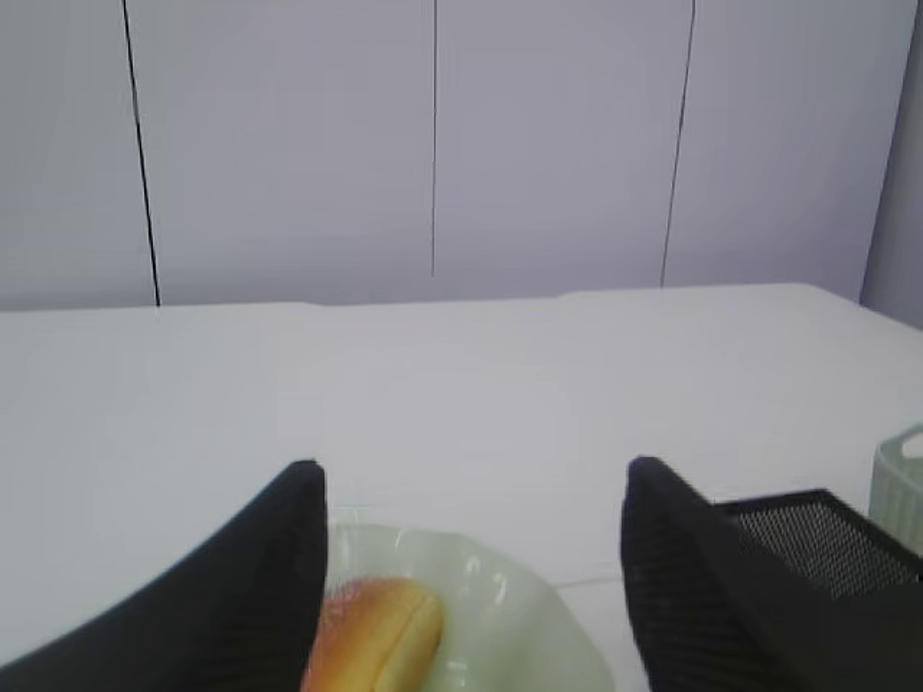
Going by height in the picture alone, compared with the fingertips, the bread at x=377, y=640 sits lower.
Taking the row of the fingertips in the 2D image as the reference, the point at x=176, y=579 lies below it.
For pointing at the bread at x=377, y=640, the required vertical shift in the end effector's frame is down.
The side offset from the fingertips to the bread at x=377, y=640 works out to 4.3 cm to the left.
